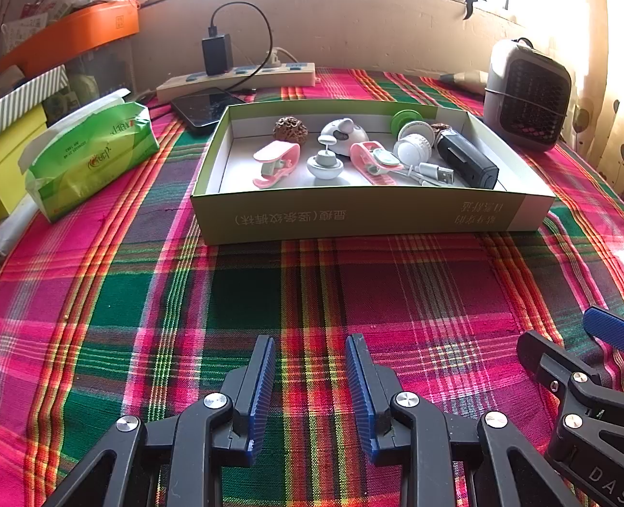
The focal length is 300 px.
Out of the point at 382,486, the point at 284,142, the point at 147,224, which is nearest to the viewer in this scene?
the point at 382,486

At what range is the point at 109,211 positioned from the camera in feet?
0.647

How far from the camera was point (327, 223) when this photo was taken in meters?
0.162

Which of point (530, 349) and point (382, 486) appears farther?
point (530, 349)

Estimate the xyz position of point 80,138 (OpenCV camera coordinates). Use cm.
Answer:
(-21.7, -11.2, 20.1)

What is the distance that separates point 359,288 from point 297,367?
0.052 m

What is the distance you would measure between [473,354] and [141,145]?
300mm

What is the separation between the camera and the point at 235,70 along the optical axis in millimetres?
403

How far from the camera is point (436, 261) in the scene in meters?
0.162

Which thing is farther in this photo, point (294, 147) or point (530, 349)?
point (294, 147)

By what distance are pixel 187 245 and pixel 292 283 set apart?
0.072 metres

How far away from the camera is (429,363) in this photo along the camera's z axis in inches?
4.75

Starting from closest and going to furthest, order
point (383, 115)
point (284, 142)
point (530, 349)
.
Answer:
point (530, 349) < point (284, 142) < point (383, 115)

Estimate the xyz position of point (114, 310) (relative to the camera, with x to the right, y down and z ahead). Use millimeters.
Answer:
(-110, 31, 137)

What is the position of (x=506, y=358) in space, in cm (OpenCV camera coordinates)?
(9.8, 5.1, 11.9)

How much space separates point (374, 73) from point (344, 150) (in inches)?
14.55

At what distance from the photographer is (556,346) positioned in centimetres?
9.5

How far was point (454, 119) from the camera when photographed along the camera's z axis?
0.853ft

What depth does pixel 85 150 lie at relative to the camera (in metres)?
0.200

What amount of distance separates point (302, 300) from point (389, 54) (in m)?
0.583

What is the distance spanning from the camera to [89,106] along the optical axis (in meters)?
0.185

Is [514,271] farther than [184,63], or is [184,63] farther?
[184,63]

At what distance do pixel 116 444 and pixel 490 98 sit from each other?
41.7 cm
